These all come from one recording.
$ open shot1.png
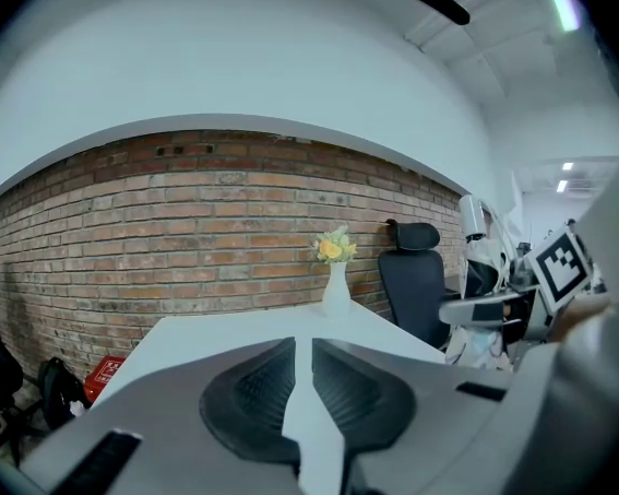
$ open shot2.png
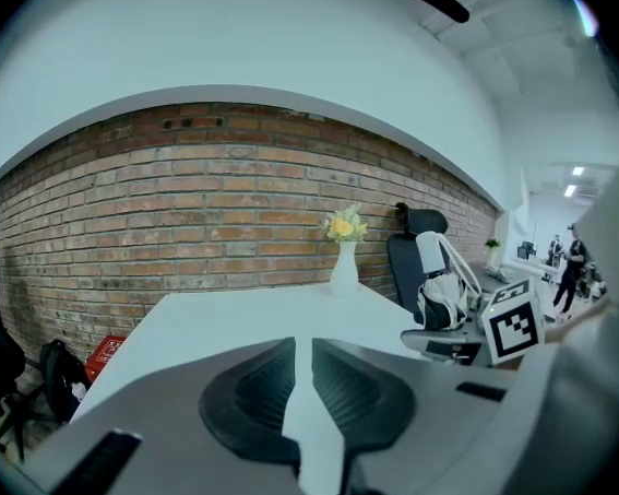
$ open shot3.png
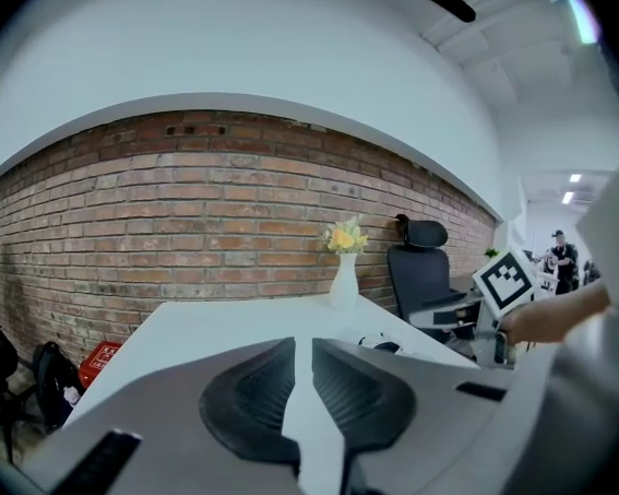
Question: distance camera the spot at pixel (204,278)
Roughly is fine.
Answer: 21 in

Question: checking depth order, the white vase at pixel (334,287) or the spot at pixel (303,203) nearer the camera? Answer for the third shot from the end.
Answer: the white vase at pixel (334,287)

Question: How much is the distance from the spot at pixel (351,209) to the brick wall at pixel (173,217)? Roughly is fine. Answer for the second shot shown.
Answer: 25 in

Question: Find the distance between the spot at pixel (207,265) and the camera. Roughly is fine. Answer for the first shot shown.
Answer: 22 in

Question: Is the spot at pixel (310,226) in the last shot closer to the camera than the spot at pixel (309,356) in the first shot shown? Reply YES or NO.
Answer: NO

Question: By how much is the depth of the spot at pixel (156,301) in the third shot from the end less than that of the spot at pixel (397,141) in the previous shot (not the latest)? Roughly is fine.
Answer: 8 in

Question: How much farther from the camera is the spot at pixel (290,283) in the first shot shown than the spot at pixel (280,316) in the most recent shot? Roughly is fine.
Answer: 6 in

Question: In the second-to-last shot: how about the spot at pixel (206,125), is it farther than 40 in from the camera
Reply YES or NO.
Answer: NO

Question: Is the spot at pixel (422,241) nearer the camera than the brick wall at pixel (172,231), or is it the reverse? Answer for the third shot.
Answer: the brick wall at pixel (172,231)

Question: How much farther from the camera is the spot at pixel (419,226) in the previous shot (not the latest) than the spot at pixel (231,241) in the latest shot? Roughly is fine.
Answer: 5 in

